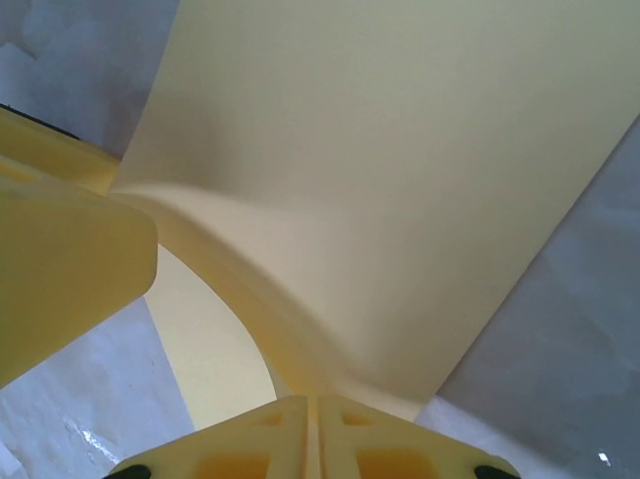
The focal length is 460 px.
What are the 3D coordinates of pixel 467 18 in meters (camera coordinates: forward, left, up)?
(0.088, -0.028, 0.042)

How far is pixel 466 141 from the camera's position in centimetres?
9.2

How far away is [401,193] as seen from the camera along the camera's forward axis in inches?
3.92

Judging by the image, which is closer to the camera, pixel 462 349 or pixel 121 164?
pixel 462 349

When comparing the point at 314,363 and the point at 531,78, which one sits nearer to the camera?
the point at 531,78

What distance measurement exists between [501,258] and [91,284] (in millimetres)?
80

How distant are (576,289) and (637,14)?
4.8cm

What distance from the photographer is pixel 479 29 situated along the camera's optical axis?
0.286 ft

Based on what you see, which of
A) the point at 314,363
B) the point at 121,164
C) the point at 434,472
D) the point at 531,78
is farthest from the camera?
the point at 121,164

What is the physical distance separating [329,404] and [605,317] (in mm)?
54

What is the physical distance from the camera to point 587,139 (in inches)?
3.23

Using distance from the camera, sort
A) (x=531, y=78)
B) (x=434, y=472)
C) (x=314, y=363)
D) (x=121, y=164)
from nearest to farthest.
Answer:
1. (x=434, y=472)
2. (x=531, y=78)
3. (x=314, y=363)
4. (x=121, y=164)

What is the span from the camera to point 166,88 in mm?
127

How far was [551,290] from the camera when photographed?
8.9cm

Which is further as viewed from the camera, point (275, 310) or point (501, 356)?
point (275, 310)

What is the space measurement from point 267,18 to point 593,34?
6.8cm

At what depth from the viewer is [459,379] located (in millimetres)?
101

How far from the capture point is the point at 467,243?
9.5 cm

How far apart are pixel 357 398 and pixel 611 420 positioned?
2.10 inches

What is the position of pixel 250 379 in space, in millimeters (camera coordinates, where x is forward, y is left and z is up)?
(129, 20, -40)

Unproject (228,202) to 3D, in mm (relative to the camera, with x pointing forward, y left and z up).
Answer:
(123, 24, 10)

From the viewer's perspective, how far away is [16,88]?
0.161 metres
